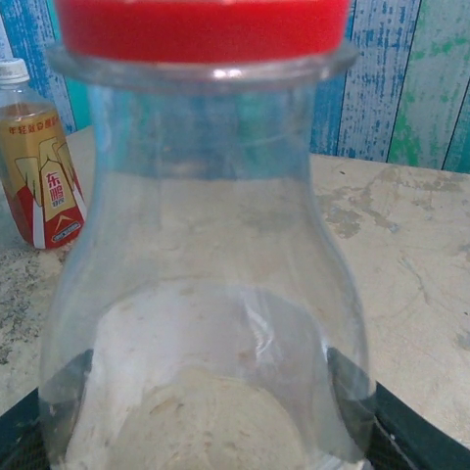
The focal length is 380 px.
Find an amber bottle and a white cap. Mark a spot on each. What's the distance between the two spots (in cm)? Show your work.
Amber bottle: at (37, 166), depth ~ 36.1 cm
White cap: at (9, 70), depth ~ 33.1 cm
Difference in the image plane ~ 8.0 cm
Depth difference = 36.1 - 33.1 = 3.0 cm
Straight-line distance = sqrt(difference in the image plane**2 + depth difference**2) = sqrt(8.0**2 + 3.0**2) = 8.5 cm
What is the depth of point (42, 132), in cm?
35.3
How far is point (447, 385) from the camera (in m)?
0.26
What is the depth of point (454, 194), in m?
0.47
